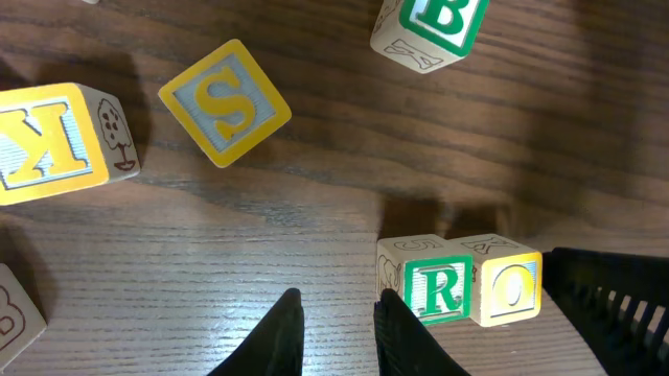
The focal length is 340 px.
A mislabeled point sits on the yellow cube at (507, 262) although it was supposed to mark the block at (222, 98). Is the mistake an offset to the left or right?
right
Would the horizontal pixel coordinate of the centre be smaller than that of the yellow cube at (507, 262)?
yes
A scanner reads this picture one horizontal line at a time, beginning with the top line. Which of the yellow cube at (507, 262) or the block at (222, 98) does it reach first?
the block
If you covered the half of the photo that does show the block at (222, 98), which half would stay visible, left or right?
right
